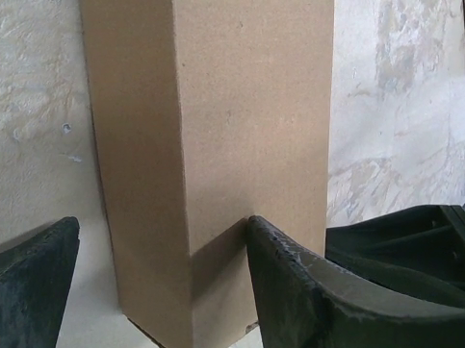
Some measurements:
To center on the cardboard box at (x=209, y=22), the arm must translate right.
